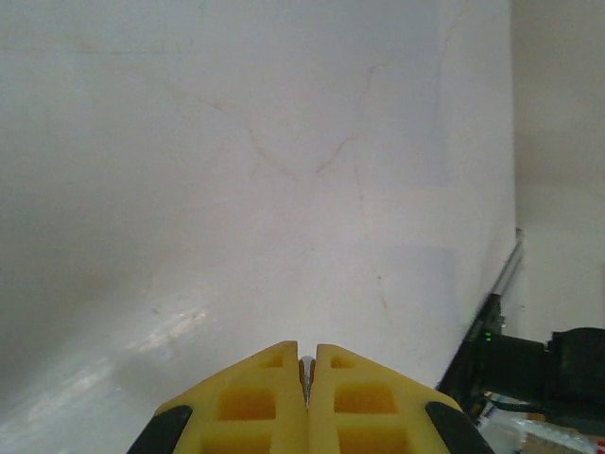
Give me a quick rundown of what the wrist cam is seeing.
The view is mostly a pale, bare surface with some faint brownish marks and a shiny reflection at lower left. Two yellow gripper fingers poke in at the bottom, nearly touching. Some black equipment and a bit of clutter sit off the edge at lower right.
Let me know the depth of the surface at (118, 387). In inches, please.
4.4
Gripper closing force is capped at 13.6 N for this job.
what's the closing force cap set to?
13.6 N
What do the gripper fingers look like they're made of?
Plastic, possibly 3D printed
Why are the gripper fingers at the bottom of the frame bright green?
They're not green, they're yellow.
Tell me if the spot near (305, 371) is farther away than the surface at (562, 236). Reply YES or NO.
NO
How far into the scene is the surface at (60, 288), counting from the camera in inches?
3.8
